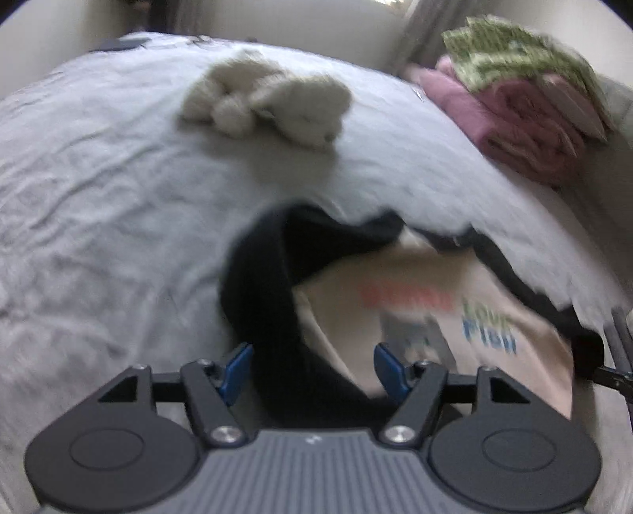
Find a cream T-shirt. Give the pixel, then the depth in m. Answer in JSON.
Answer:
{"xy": [427, 316], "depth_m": 0.273}

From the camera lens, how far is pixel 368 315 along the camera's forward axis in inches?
10.04

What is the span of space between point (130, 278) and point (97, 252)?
0.162 ft

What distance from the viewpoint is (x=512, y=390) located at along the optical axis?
7.5cm

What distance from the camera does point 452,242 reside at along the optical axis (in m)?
0.331

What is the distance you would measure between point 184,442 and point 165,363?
0.491 feet

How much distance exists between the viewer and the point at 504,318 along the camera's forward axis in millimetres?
306

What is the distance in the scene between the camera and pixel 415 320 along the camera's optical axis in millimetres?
267

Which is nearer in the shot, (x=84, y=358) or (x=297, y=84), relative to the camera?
(x=84, y=358)

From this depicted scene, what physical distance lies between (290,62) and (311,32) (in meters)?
1.361

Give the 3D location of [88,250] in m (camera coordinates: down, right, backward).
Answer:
(-0.027, -0.206, -0.216)

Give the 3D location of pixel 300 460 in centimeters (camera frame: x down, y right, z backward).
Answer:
(3.8, -0.3, -5.4)

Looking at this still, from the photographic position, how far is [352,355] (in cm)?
22.7

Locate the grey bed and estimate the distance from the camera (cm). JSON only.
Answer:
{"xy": [99, 237], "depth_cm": 22.7}

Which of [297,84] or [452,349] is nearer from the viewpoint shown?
[452,349]

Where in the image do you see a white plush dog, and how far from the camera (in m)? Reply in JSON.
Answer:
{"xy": [269, 103], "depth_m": 0.368}

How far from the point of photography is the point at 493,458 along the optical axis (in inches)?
1.88

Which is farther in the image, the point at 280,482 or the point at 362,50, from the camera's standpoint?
the point at 362,50

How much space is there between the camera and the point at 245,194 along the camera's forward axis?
0.318 m

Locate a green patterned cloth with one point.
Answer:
(514,51)

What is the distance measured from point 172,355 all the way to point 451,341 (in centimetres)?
24.5
